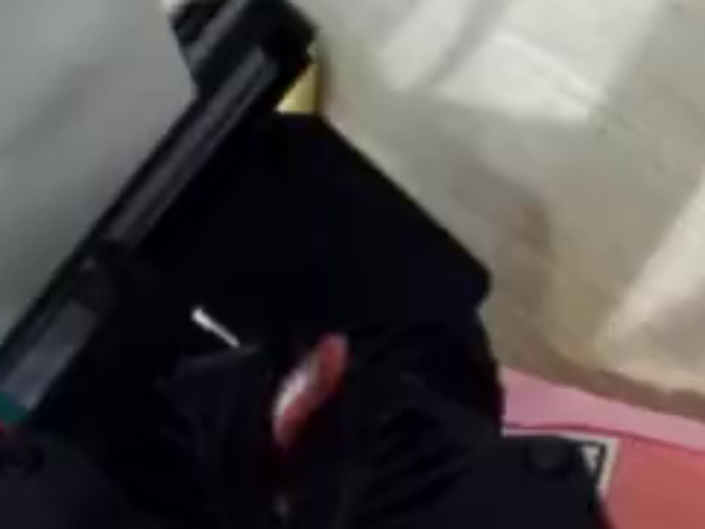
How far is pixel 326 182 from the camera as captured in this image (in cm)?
21.5

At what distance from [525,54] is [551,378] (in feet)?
0.305

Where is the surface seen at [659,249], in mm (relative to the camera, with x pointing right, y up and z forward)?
(83, 4, 298)

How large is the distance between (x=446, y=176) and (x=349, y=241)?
10.6 centimetres

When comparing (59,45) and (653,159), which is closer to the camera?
(59,45)

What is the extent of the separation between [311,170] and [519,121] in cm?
11.5

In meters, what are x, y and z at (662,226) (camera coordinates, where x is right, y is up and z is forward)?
(0.083, 0.010, 0.298)

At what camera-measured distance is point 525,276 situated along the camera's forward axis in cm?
30.9

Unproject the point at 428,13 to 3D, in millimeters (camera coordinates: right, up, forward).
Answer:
(22, 75, 323)

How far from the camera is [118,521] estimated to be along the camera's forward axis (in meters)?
0.113

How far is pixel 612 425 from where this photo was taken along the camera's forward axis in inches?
10.44

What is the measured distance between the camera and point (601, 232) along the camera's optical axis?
30.3 cm

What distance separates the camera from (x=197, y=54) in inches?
7.85

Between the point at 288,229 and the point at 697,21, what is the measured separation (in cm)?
14.8

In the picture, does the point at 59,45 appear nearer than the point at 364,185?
Yes

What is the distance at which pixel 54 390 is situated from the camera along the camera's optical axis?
0.194 meters

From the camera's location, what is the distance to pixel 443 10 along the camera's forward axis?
1.054ft

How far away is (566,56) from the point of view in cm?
30.9

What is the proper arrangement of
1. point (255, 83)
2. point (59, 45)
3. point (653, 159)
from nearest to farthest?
point (59, 45) < point (255, 83) < point (653, 159)

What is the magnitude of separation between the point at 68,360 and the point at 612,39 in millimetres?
185

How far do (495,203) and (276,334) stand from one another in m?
0.117

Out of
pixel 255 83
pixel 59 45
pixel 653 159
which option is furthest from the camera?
pixel 653 159

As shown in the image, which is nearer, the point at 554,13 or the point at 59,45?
the point at 59,45
